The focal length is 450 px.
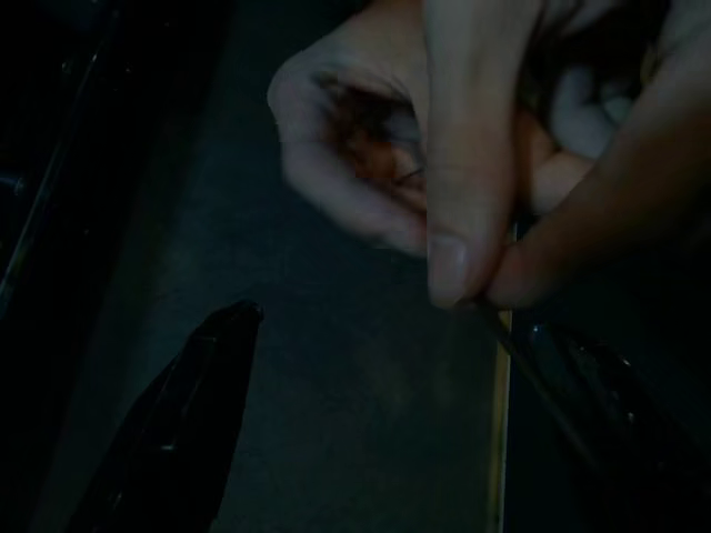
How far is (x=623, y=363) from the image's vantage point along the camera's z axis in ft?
0.284

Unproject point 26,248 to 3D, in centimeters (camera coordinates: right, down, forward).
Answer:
(-24.7, -1.1, 33.3)

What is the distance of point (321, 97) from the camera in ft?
0.454

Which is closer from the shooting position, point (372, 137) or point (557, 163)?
point (557, 163)

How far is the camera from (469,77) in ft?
0.291

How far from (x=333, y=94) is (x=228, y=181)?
1.272 ft

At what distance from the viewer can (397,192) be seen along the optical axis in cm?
14.1

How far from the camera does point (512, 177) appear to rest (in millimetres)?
93

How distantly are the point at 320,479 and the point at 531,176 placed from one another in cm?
50.4

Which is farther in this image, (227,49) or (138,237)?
(227,49)

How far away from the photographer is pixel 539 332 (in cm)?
10.0

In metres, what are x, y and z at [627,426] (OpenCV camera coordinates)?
(0.045, 0.028, 0.075)

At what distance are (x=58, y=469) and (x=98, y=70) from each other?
0.323m

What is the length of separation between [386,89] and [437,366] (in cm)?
64.2

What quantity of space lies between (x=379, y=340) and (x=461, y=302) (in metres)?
0.532

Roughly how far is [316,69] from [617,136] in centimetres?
8.8

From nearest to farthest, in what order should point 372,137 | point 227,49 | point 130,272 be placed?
point 372,137, point 130,272, point 227,49

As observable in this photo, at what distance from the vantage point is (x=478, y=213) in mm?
93

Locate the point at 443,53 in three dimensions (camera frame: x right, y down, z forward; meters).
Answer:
(0.017, -0.042, 0.090)

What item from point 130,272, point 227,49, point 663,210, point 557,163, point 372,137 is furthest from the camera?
point 227,49

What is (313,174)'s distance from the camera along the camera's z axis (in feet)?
0.439

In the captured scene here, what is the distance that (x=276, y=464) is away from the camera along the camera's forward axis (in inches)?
18.97

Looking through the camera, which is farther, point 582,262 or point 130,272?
point 130,272
